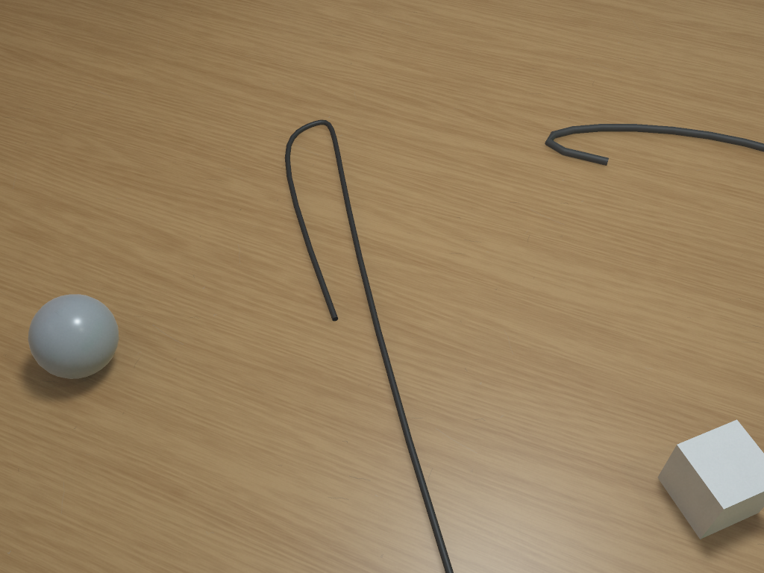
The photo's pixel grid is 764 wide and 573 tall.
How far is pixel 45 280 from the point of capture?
0.44 m

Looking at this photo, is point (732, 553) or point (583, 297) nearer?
point (732, 553)

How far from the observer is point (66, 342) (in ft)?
1.22

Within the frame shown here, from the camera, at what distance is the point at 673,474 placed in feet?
1.15

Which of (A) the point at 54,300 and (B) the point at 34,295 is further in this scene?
(B) the point at 34,295

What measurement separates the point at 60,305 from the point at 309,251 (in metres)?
0.14

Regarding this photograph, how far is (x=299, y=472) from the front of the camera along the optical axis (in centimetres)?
36.7

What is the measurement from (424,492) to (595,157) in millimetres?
254

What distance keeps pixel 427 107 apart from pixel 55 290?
268 mm

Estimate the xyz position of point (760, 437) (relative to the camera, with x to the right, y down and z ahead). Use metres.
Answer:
(0.182, 0.073, 0.377)

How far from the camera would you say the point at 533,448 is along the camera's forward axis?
37.4 centimetres

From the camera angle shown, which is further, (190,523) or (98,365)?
(98,365)

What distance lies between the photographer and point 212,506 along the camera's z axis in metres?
0.36

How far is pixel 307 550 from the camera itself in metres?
0.34

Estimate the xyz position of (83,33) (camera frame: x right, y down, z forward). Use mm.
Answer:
(-229, -194, 601)

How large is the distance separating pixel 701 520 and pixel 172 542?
0.23 m

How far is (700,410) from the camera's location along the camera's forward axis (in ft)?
1.27

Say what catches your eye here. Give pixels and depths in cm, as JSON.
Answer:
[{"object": "cube", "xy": [716, 478], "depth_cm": 32.9}]
